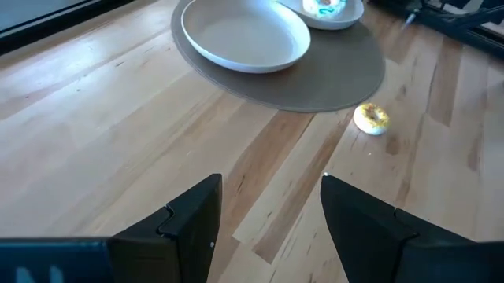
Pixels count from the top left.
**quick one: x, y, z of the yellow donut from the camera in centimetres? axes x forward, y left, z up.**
(34.9, -16.0, 3.9)

